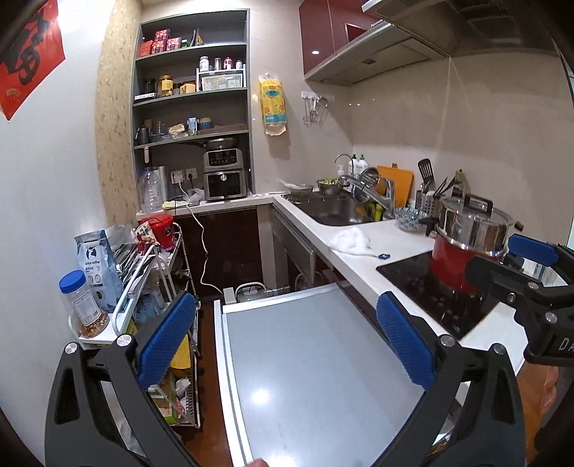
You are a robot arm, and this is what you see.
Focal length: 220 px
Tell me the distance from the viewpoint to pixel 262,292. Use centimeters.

About 149.7 cm.

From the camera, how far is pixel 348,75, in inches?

Approximately 41.4 in.

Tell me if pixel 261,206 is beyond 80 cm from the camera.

Yep

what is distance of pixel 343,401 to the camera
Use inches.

It's roughly 12.4 in from the lens.

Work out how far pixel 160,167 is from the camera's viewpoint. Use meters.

Approximately 1.264 m.

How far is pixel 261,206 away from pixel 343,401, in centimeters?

Around 125.6 cm, point to point.

